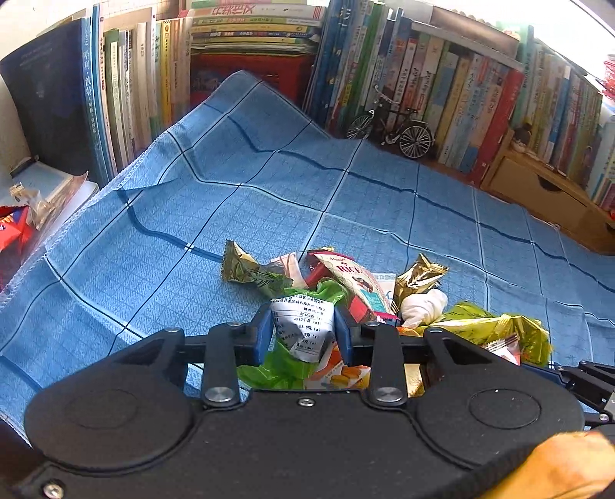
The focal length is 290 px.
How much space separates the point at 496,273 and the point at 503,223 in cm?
12.7

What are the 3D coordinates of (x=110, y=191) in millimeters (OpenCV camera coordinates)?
(-190, -49, 231)

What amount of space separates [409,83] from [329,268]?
0.379m

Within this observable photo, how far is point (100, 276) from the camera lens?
0.236m

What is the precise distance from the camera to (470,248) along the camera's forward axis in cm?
33.6

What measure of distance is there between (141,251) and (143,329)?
91 mm

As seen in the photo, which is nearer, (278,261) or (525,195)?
(278,261)

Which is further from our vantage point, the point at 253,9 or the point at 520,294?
the point at 253,9

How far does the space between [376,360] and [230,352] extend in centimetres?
4.3

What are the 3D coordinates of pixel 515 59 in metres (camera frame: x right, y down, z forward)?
(0.354, -0.309, 0.310)

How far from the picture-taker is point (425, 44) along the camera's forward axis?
0.360 metres

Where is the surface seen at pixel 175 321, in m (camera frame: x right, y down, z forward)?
(-0.113, 0.069, 0.225)

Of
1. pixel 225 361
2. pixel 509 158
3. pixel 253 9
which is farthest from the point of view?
pixel 509 158

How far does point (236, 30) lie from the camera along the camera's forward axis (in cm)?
38.6

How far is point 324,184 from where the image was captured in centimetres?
37.7

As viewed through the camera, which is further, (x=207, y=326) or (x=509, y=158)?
(x=509, y=158)

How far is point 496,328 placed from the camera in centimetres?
19.5

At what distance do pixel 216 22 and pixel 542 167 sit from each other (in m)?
0.660

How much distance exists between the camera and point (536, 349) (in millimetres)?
178

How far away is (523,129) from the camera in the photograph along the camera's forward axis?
383mm

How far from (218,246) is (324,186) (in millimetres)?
164

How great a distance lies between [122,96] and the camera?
1.012 feet

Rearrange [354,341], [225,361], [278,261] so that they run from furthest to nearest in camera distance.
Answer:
[278,261], [354,341], [225,361]
